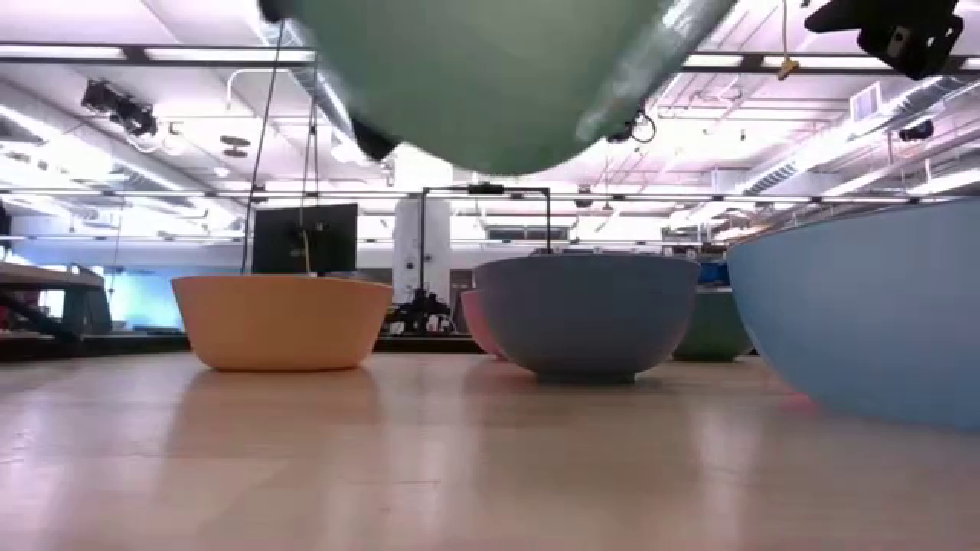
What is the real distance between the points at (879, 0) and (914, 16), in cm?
2.2
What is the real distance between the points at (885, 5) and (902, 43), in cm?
7.4
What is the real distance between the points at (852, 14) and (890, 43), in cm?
8.8
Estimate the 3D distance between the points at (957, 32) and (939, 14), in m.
0.03
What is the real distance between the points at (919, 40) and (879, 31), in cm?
3.0
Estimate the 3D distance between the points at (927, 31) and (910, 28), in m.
0.01
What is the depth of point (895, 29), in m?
0.33
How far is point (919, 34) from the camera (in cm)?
30.4
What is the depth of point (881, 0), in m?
0.29
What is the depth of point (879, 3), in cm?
28.7
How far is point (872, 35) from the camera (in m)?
0.36
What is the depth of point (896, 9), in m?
0.28
